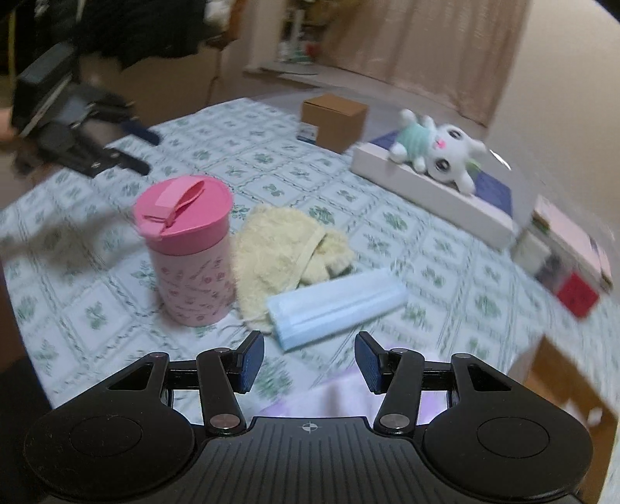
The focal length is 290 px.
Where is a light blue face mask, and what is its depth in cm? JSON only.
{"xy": [304, 315], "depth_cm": 29.4}
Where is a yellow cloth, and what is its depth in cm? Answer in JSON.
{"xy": [281, 247], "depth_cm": 33.3}
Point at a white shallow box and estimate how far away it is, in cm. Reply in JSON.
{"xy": [470, 214], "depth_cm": 48.2}
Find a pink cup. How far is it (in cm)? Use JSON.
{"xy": [181, 214], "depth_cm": 21.3}
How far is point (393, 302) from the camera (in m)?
0.343
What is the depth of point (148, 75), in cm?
107.3
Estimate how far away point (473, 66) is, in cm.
133.8
